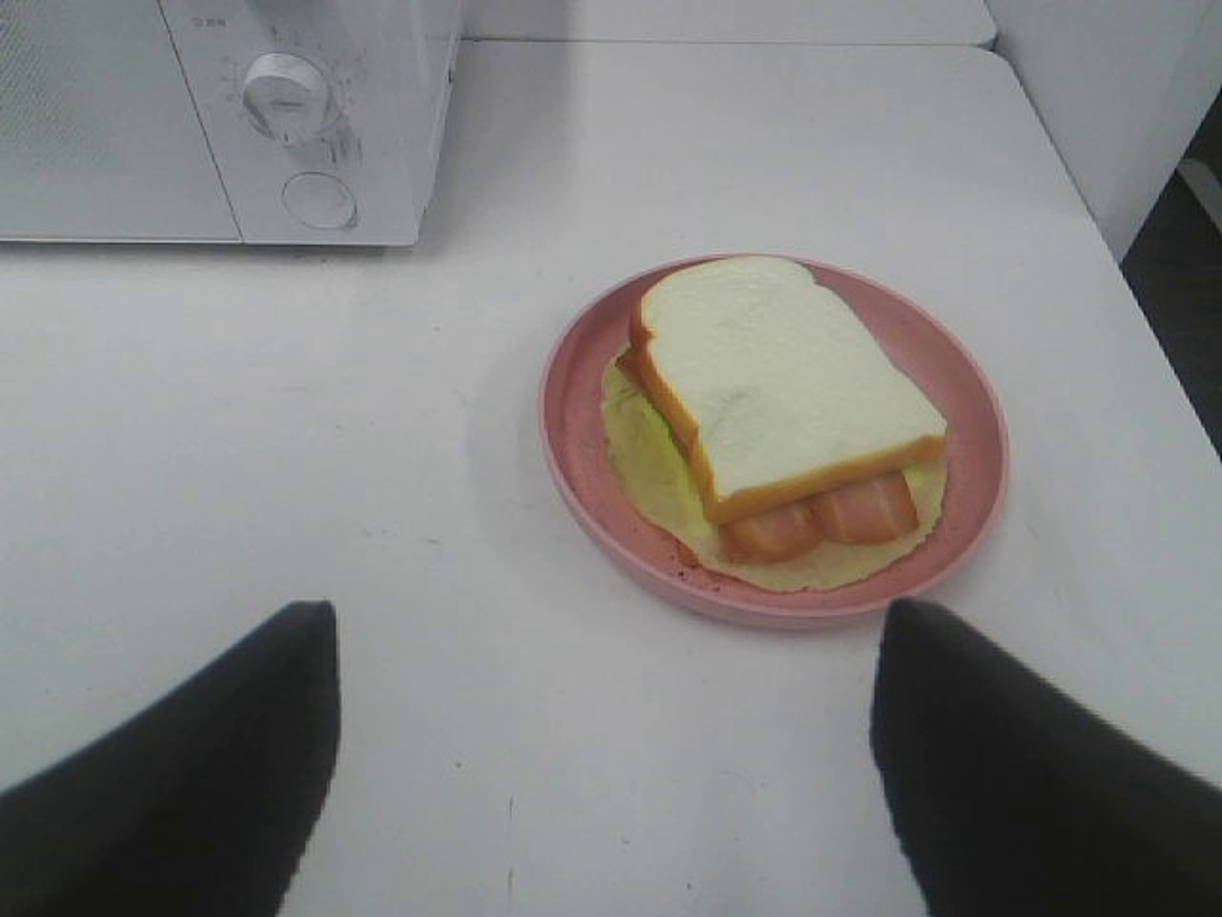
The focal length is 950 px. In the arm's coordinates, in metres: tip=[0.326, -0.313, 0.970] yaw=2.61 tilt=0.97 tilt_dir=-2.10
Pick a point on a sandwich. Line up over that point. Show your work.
Sandwich: pixel (783, 383)
Spot straight below the gripper: below the picture
Gap right in the picture ≈ 0.082 m
Gap up in the picture ≈ 0.208 m
Picture right, in the arm's axes = (cos(yaw), sin(yaw)) = (cos(2.61), sin(2.61)) = (-0.862, 0.507)
Picture up, in the arm's axes = (-sin(yaw), cos(yaw)) = (-0.507, -0.862)
Move = gap right × picture right + gap up × picture up = 0.082 × (-0.862, 0.507) + 0.208 × (-0.507, -0.862) = (-0.176, -0.138) m
Goal = tip + move = (0.326, -0.313) + (-0.176, -0.138) = (0.150, -0.451) m
Distance to move = √((-0.176)² + (-0.138)²) = 0.224 m
Lined up already (within 0.02 m)? 0.224 ≥ 0.02, so no
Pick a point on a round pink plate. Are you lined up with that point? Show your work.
Round pink plate: pixel (575, 409)
Spot straight below the gripper: below the picture
Gap right in the picture ≈ -0.009 m
Gap up in the picture ≈ 0.222 m
Picture right, in the arm's axes = (cos(yaw), sin(yaw)) = (cos(2.61), sin(2.61)) = (-0.862, 0.507)
Picture up, in the arm's axes = (-sin(yaw), cos(yaw)) = (-0.507, -0.862)
Move = gap right × picture right + gap up × picture up = -0.009 × (-0.862, 0.507) + 0.222 × (-0.507, -0.862) = (-0.105, -0.196) m
Goal = tip + move = (0.326, -0.313) + (-0.105, -0.196) = (0.221, -0.509) m
Distance to move = √((-0.105)² + (-0.196)²) = 0.222 m
Lined up (within 0.02 m)? 0.222 ≥ 0.02, so no
